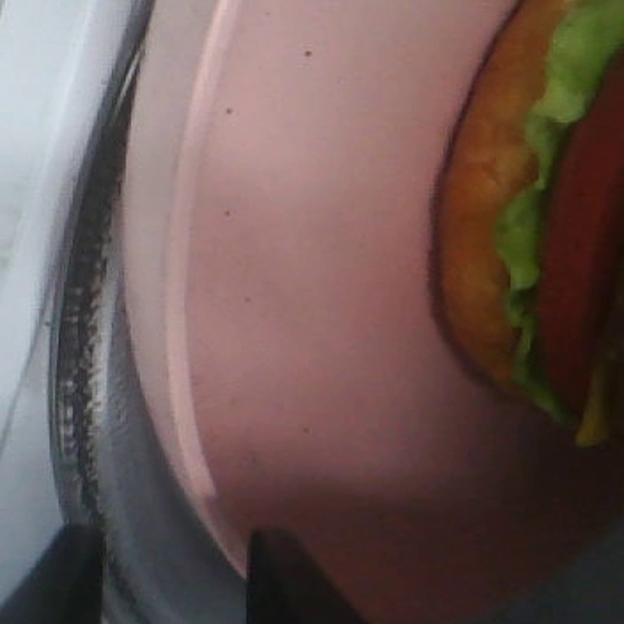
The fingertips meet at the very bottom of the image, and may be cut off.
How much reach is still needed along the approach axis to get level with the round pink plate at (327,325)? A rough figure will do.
7 centimetres
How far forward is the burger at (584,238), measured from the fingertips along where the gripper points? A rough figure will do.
5 centimetres
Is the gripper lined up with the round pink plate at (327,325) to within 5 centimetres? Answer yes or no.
yes
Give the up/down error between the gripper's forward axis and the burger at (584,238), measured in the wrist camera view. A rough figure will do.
up: 4 centimetres
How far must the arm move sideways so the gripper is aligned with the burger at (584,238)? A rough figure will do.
right: 7 centimetres
